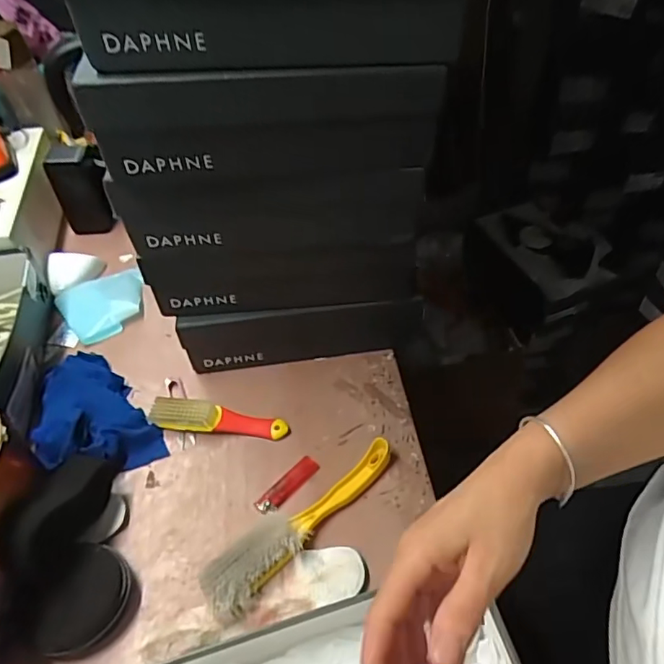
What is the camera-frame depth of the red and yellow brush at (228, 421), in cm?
62.6
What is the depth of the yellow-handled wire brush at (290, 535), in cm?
55.3
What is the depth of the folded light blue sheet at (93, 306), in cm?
74.9
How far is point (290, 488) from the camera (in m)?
0.588
